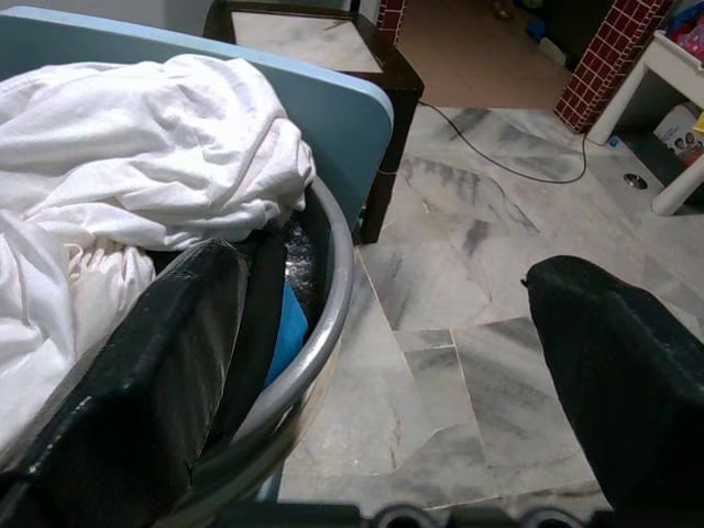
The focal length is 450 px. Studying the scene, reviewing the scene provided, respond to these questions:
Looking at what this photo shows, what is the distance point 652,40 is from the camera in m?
1.47

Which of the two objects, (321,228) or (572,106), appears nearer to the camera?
(321,228)

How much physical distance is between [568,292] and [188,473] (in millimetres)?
75

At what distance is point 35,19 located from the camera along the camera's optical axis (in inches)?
15.23

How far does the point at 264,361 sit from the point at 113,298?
0.09 metres

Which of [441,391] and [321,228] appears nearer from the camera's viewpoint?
[321,228]

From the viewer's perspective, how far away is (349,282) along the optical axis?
0.32 m

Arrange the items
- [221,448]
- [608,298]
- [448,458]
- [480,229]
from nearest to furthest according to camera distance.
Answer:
[608,298], [221,448], [448,458], [480,229]

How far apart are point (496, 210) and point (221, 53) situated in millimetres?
1086

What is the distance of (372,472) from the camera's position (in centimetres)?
80.9

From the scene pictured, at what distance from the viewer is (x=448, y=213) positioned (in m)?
1.28

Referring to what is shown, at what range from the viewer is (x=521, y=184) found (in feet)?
4.72

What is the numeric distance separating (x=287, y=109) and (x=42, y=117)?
197 millimetres

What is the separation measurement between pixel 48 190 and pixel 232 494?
24.8cm

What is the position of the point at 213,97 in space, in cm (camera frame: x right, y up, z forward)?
(-11.0, 12.7, 34.0)

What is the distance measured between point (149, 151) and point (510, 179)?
1324mm

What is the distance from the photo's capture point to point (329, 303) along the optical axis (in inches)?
11.98

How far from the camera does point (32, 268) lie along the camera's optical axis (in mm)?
205

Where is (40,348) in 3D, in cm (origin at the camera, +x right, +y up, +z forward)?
(-13.3, -3.7, 18.4)

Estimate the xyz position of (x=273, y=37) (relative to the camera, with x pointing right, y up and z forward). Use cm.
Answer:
(-17.2, 47.0, 92.4)

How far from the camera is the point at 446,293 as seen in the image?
1.09 m

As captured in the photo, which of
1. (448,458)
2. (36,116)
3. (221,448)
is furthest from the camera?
(448,458)
